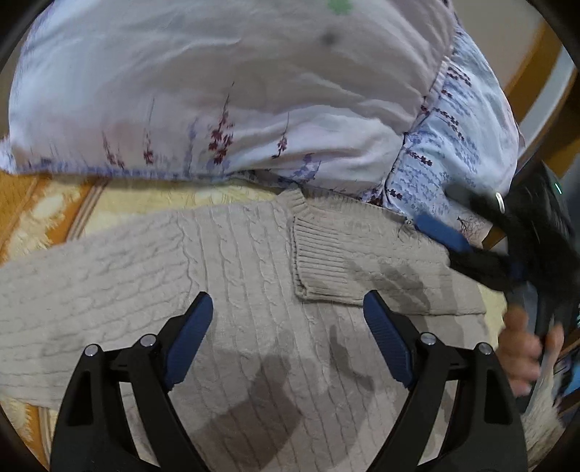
Which has the lower depth value, the spot at pixel 167,198 or the spot at pixel 128,150?
Answer:
That would be the spot at pixel 128,150.
Distance from camera: which is greater, the spot at pixel 361,357 or the spot at pixel 294,206?
Answer:
The spot at pixel 294,206 is the farther one.
which is nearer, the spot at pixel 189,95 or the spot at pixel 101,180
Answer:
The closer one is the spot at pixel 189,95.
I'm checking: the spot at pixel 146,272 further than 0.3 meters from the camera? (yes/no)
Answer:
no
Give the 3D distance separating the spot at pixel 128,150 and the spot at pixel 167,198. Answer in m.
Answer:
Approximately 0.061 meters.
